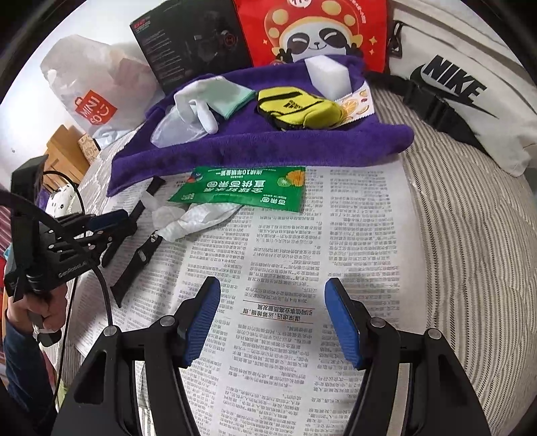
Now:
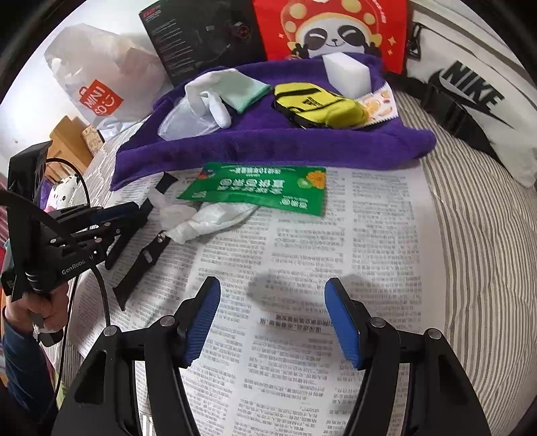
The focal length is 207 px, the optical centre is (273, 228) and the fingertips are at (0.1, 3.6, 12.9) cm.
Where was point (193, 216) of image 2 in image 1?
[182, 216]
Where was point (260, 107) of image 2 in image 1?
[245, 112]
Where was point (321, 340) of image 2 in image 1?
[300, 328]
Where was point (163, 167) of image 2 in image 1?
[156, 172]
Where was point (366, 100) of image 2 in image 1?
[345, 100]
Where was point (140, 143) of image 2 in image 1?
[134, 150]
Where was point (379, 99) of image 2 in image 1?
[358, 98]
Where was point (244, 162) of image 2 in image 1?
[229, 165]
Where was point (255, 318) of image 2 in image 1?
[239, 308]
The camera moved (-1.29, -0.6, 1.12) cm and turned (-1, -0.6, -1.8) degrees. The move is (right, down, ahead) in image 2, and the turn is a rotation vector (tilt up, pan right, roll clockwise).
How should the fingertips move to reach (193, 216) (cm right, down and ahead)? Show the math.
In image 1: (182, 216)
Lens distortion: small
Without the rotation = (182, 216) rotated by (1, 0.6, 1.8) degrees = (185, 210)
Parallax in x = 185 − 193 = -8 px, too small to triangulate
Depth ≈ 15.9 cm
Right of the camera ≈ -6.4 cm
Down from the camera ≈ -1.0 cm
Offset = (right, down, depth) − fingertips = (-6.4, -1.0, 15.9) − (0.1, 3.6, 12.9) = (-6.5, -4.6, 3.0) cm
Between the fingers? no
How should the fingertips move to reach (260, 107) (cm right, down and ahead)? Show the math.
In image 1: (245, 112)
Lens distortion: too large to triangulate
Depth ≈ 23.8 cm
Right of the camera ≈ -1.6 cm
Down from the camera ≈ -15.8 cm
Offset = (right, down, depth) − fingertips = (-1.6, -15.8, 23.8) − (0.1, 3.6, 12.9) = (-1.7, -19.4, 10.9) cm
Between the fingers? no
